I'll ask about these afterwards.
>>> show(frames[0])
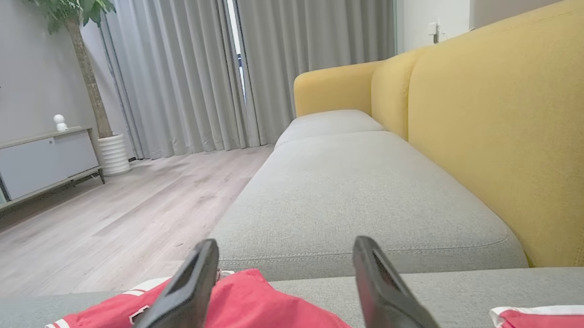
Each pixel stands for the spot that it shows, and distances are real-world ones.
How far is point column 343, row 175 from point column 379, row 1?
10.0 feet
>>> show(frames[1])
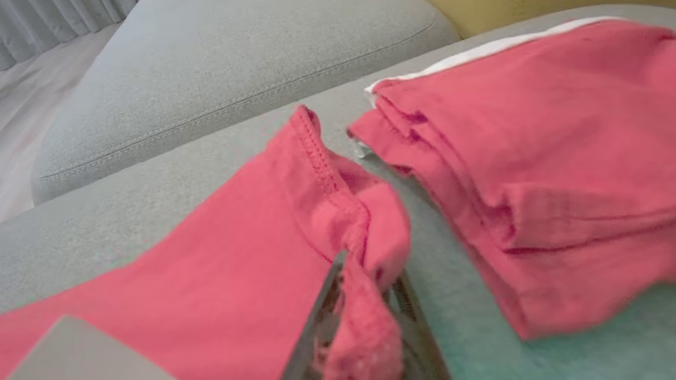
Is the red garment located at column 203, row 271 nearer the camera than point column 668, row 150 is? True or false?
False
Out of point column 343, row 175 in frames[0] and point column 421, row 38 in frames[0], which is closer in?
Point column 343, row 175 in frames[0]
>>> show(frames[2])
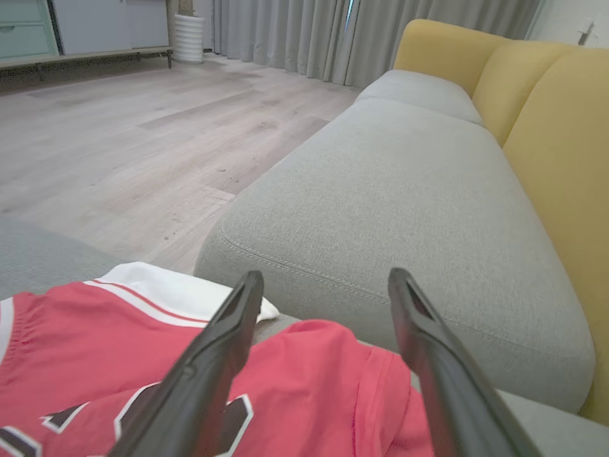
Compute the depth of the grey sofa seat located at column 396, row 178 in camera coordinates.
1.9 feet
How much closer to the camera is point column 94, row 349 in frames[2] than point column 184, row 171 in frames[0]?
8.9 feet
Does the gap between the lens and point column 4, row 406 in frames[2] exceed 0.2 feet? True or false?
True
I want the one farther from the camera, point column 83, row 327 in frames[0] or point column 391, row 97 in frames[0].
Point column 391, row 97 in frames[0]
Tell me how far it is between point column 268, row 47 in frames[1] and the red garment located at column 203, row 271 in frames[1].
1.3 feet
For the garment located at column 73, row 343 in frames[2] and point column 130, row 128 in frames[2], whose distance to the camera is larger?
Point column 130, row 128 in frames[2]
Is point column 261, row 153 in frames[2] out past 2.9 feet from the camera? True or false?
True
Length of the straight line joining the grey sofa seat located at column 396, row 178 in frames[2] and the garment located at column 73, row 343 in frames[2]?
1.7 feet
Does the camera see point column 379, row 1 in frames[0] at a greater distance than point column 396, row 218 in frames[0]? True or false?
True
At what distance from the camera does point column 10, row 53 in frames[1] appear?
10.4 feet
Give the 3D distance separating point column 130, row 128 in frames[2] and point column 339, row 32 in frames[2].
7.8 feet
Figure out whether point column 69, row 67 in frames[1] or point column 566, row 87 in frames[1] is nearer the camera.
Point column 566, row 87 in frames[1]
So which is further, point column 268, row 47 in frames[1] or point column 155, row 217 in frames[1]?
Point column 268, row 47 in frames[1]
